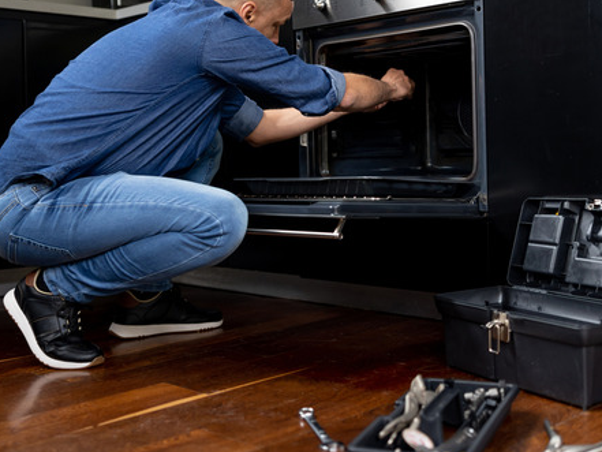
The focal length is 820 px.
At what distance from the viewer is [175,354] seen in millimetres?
1926

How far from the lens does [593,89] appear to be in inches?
71.3

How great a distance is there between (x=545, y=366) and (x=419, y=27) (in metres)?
1.00

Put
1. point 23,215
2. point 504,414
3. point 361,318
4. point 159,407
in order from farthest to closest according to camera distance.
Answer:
point 361,318
point 23,215
point 159,407
point 504,414

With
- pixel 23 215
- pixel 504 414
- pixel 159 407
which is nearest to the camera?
pixel 504 414

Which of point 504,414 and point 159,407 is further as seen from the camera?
point 159,407

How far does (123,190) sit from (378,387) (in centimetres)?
68

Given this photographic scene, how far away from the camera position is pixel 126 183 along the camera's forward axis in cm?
179

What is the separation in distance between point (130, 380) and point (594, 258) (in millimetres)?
998

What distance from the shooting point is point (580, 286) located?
1.72 meters

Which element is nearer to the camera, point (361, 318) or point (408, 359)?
point (408, 359)

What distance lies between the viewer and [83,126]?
181 cm

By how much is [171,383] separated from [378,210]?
0.55 meters

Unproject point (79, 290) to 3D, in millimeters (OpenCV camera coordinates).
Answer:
(-504, 146, 1878)

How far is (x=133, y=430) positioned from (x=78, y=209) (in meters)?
0.58

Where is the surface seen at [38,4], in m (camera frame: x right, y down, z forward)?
(-0.90, -0.76, 2.80)

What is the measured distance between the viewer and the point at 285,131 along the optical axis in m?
2.22

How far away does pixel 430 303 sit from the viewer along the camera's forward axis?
2.27 metres

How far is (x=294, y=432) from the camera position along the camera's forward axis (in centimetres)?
134

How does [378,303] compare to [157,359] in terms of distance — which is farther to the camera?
[378,303]

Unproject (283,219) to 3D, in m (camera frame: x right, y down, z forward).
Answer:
(-0.05, -0.02, 2.14)

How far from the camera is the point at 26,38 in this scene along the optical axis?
2.77 meters

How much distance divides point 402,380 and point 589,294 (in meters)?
0.43
